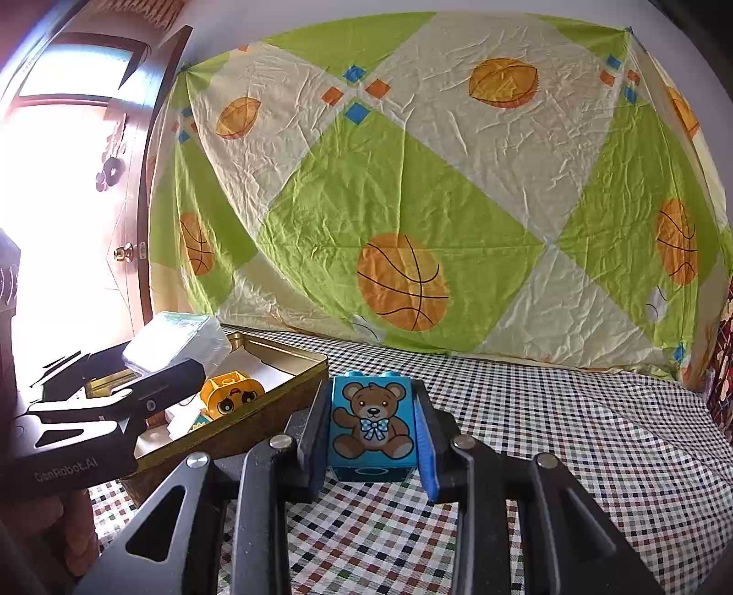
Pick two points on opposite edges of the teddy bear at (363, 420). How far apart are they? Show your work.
Physical size ≈ 2.5 cm
Endpoints: (333, 420), (402, 420)
Apparent size = 402 - 333 = 69 px
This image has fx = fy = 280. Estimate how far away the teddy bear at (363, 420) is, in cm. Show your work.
Distance = focal length * physical size / apparent size = 280 * 2.5 / 69 = 10.1 cm
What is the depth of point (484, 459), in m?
0.07
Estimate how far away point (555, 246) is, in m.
0.36
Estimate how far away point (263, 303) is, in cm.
57.5
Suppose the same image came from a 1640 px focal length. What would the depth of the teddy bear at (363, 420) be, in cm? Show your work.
Distance = focal length * physical size / apparent size = 1640 * 2.5 / 69 = 59.4 cm
